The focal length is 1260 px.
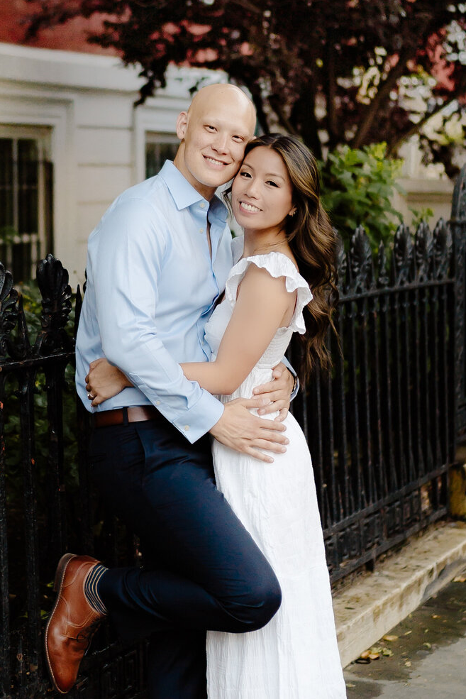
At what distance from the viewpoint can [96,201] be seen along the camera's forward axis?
12.1 m

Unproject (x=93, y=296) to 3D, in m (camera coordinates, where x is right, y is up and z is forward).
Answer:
(-0.35, 0.13, 3.14)

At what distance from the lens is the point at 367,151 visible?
304 inches

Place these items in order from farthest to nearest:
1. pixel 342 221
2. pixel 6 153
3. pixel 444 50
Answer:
pixel 6 153 → pixel 444 50 → pixel 342 221

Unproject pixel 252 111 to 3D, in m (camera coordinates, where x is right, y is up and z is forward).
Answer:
(0.05, 0.63, 3.30)

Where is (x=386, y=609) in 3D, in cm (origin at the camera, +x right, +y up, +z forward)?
(60, -101, 495)

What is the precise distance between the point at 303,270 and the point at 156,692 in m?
1.19

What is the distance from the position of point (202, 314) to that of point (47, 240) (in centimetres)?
844

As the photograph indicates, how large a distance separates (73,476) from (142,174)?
803 cm

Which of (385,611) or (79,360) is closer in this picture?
(79,360)

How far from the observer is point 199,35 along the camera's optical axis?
30.0ft

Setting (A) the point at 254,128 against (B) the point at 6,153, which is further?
(B) the point at 6,153

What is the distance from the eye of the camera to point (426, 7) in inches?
343

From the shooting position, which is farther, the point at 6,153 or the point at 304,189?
the point at 6,153

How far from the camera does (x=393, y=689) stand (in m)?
4.45

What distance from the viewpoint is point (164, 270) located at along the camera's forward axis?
3.15 meters

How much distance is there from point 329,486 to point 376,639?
0.63 m

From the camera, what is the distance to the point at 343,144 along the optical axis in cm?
970

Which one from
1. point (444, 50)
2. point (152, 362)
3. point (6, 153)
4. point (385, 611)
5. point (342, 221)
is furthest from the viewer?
point (6, 153)

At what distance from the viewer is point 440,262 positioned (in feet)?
18.9

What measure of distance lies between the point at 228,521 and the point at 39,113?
8.65 m

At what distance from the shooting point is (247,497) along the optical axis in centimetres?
322

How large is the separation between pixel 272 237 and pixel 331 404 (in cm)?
156
